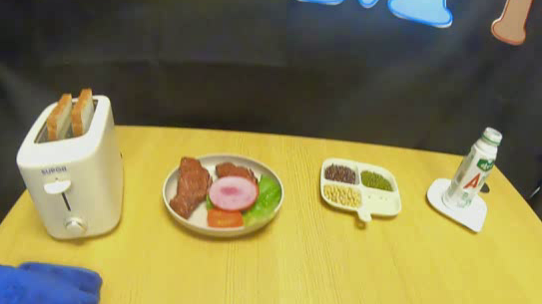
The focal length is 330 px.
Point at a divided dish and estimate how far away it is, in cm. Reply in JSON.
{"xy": [360, 188], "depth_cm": 65.2}
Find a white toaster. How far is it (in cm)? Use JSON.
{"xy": [72, 173], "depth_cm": 35.1}
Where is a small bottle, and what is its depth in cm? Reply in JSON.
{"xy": [472, 169], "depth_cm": 58.3}
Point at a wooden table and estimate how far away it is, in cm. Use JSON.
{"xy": [310, 276], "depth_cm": 46.6}
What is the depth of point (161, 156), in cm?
64.9
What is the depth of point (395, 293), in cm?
45.1
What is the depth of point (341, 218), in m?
0.59
